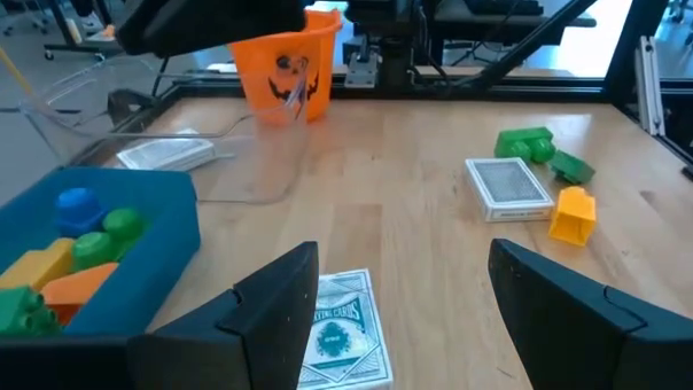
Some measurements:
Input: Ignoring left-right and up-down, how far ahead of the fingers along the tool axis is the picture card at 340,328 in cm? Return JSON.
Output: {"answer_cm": 10.3}
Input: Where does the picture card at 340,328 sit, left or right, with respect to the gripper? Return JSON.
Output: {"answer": "left"}
